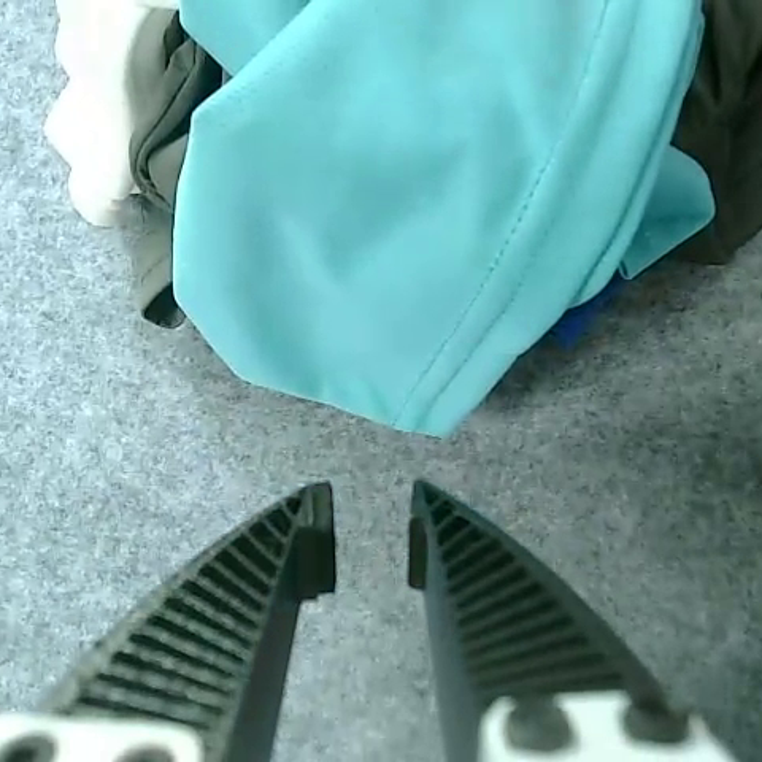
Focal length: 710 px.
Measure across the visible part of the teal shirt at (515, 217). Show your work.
Actual size ≈ 14.2 cm
Opposite edges: (177, 217), (710, 217)
Size in pixels = 710 - 177 = 533 px
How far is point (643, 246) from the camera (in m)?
0.201
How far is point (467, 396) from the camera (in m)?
0.196
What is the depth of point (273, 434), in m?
0.288
